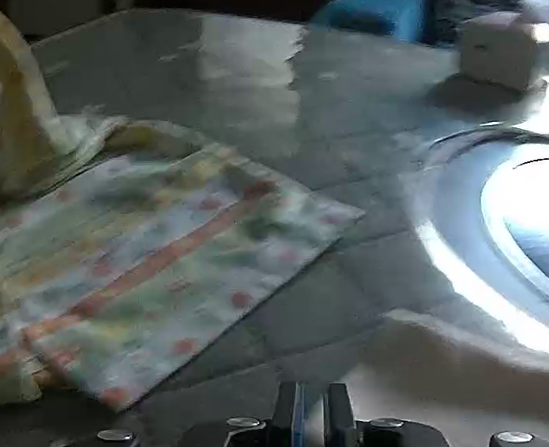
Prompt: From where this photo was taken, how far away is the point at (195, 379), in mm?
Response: About 216 mm from the camera.

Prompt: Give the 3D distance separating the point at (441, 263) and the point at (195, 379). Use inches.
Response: Around 5.7 in, point to point.

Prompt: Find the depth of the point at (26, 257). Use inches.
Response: Estimated at 10.5 in.

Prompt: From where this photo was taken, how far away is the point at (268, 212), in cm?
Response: The point at (268, 212) sits about 30.8 cm away.

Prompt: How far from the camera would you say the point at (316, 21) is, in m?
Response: It's roughly 1.358 m from the lens.

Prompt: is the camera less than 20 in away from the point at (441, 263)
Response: Yep

